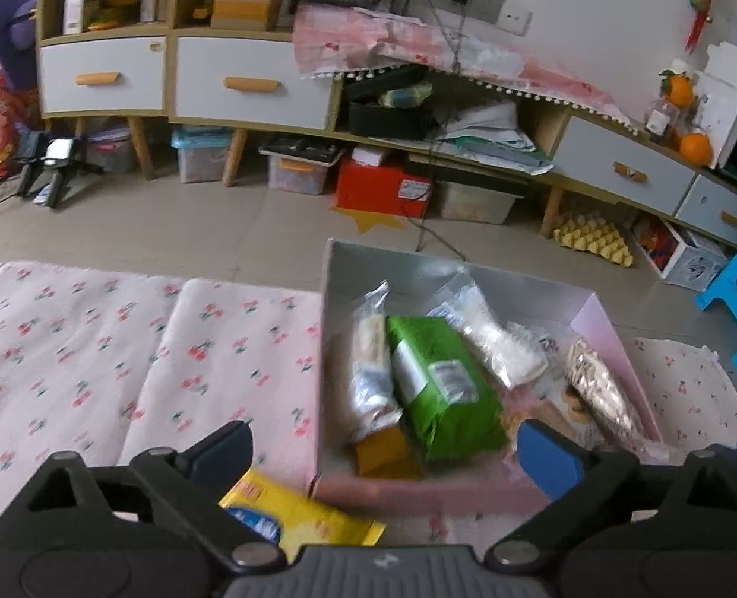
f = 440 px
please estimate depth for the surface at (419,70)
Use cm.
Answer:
86.4 centimeters.
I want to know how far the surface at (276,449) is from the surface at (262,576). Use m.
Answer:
0.209 meters.
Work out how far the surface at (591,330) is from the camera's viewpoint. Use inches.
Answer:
14.6 inches.
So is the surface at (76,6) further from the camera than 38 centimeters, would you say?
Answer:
Yes.
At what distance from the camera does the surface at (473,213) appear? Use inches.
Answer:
45.1 inches.
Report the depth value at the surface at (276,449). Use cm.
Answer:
25.1 centimeters.
